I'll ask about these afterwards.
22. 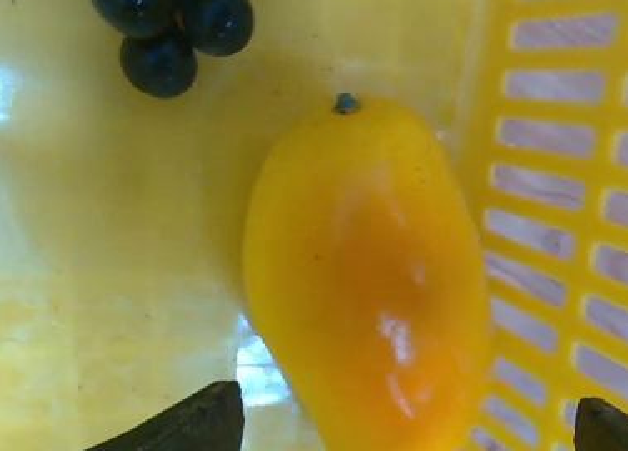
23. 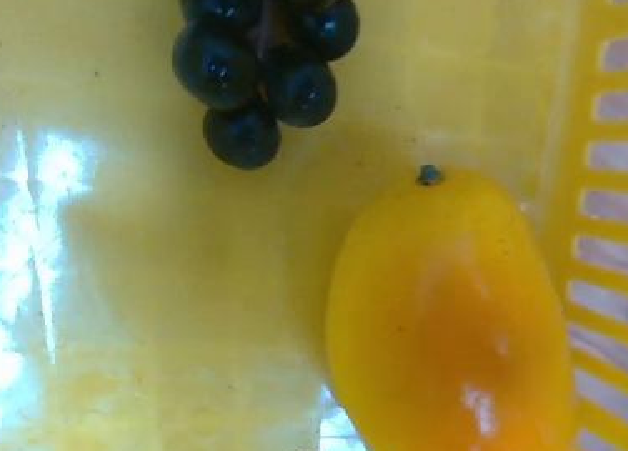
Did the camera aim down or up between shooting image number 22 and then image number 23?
up
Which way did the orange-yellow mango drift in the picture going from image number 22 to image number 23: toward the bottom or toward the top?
toward the bottom
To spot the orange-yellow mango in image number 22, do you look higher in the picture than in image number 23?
yes
